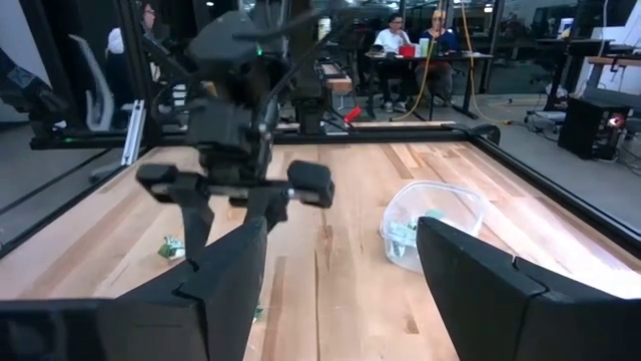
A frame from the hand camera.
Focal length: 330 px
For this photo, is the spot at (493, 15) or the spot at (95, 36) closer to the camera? The spot at (95, 36).
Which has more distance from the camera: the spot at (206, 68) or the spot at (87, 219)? The spot at (87, 219).
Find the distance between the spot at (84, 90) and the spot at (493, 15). 4.103 metres.
